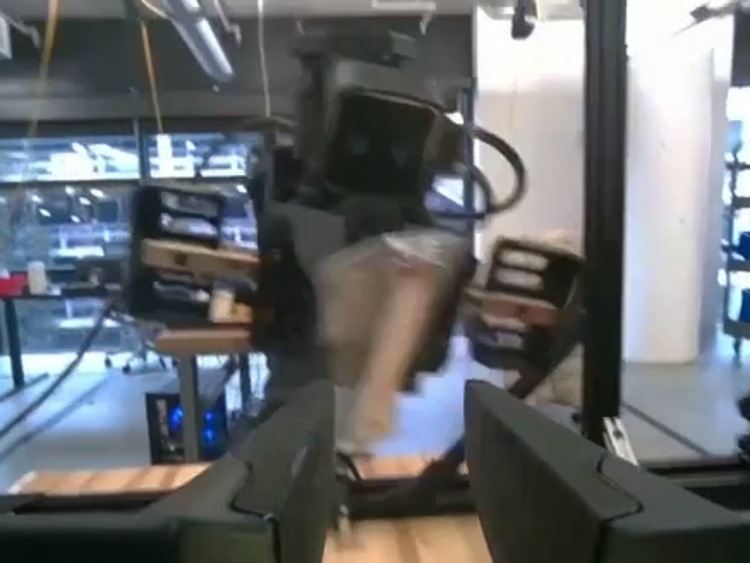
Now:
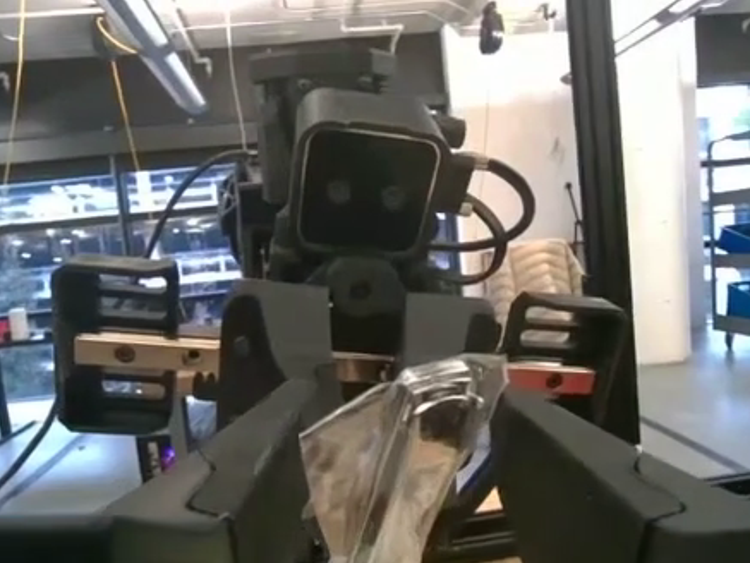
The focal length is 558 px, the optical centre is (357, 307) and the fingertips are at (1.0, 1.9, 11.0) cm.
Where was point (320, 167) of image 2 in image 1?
[345, 123]
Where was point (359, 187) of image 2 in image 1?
[375, 142]
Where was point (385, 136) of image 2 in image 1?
[397, 101]
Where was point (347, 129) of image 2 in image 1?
[367, 93]
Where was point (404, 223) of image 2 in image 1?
[407, 173]
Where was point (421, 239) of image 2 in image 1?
[420, 184]
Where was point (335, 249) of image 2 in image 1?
[352, 189]
